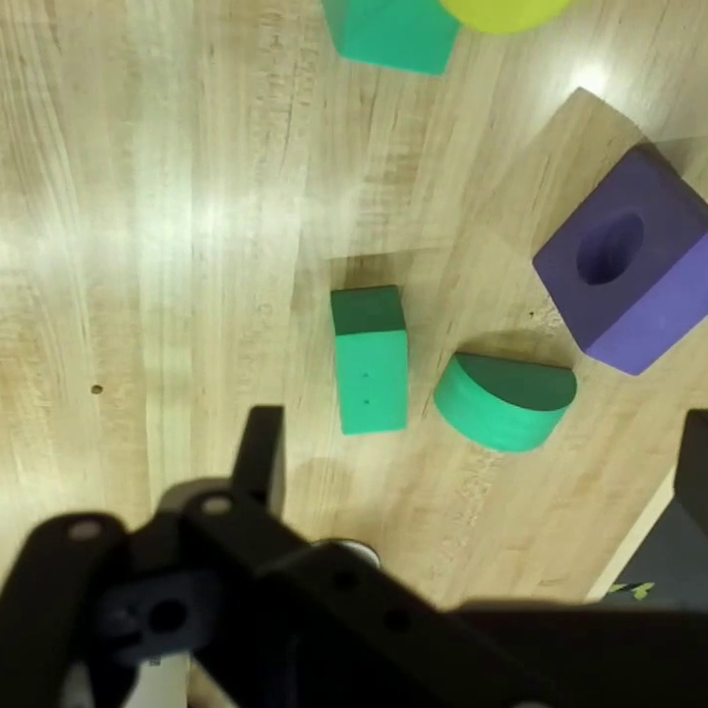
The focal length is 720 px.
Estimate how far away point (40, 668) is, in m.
0.081
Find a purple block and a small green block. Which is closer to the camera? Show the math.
Purple block: at (646, 259), depth ≈ 31.6 cm
Small green block: at (392, 32), depth ≈ 22.6 cm
Compare the depths: 22.6 < 31.6
Answer: small green block
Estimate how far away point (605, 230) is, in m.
0.349
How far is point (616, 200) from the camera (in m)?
0.344
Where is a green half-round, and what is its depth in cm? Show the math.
Pixel: (501, 396)
Endpoints: (435, 395), (563, 413)
Span in pixels = sqrt((563 - 435)^2 + (413 - 395)^2) = 129 px
Real span ≈ 7.4 cm
Depth = focal length * real span / span in pixels = 720 * 7.4 / 129 = 41.3 cm
